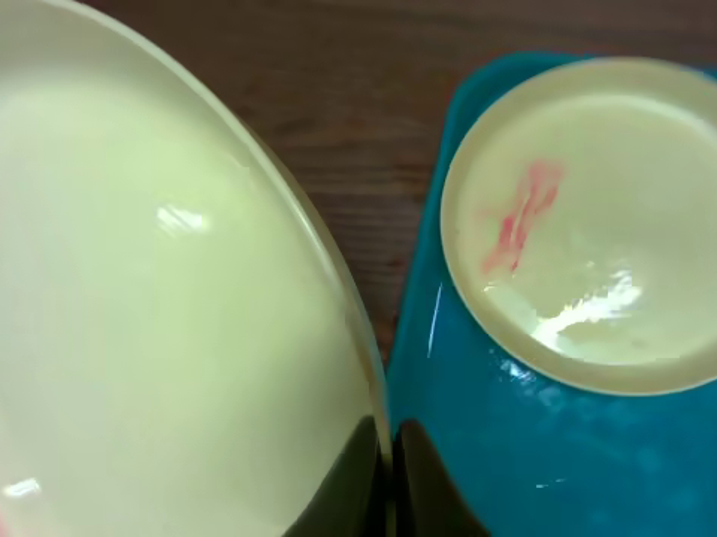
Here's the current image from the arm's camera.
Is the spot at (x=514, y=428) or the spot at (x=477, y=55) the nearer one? The spot at (x=514, y=428)
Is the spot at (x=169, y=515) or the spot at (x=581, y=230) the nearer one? The spot at (x=169, y=515)
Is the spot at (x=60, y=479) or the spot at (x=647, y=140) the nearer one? The spot at (x=60, y=479)
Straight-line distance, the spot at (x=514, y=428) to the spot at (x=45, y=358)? About 21.7 cm
